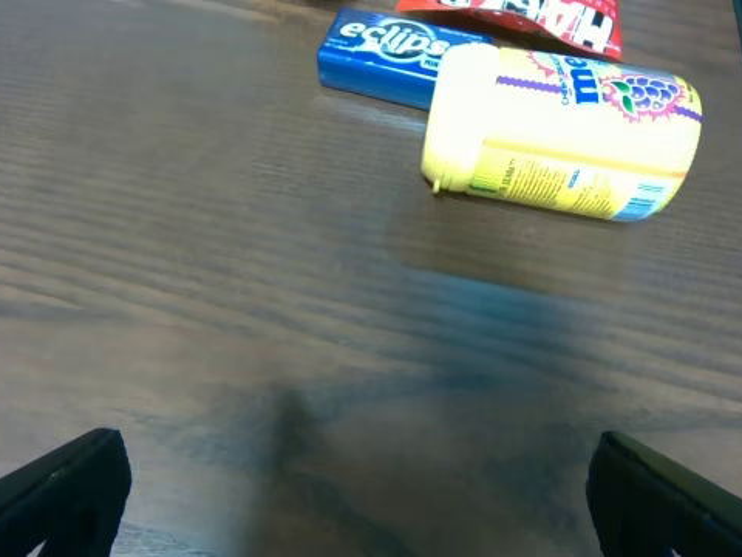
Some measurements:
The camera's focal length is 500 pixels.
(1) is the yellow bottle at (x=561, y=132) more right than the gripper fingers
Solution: yes
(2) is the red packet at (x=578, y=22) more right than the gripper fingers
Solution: yes
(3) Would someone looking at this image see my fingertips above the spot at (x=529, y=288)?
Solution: No.
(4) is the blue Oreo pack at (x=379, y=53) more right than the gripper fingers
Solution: yes
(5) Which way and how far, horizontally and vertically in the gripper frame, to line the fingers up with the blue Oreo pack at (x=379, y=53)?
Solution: It's 0.011m to the right and 0.064m up in the gripper's frame.
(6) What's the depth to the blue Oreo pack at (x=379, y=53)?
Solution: It's 0.230m away.
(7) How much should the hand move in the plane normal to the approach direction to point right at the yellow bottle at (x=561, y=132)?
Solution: To center the yellow bottle at (x=561, y=132) on the tool axis, the gripper moves 0.072m to the right and 0.041m up.
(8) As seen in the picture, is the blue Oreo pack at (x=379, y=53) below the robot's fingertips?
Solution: No.
